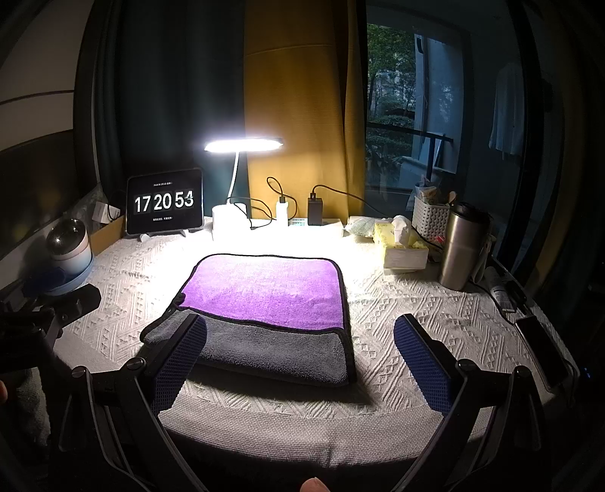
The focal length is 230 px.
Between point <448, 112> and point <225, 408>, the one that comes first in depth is point <225, 408>.
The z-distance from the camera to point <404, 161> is 245.9cm.
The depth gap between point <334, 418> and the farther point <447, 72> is 131.8cm.
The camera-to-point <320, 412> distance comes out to 21.6cm.
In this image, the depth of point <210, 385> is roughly 24.1cm.
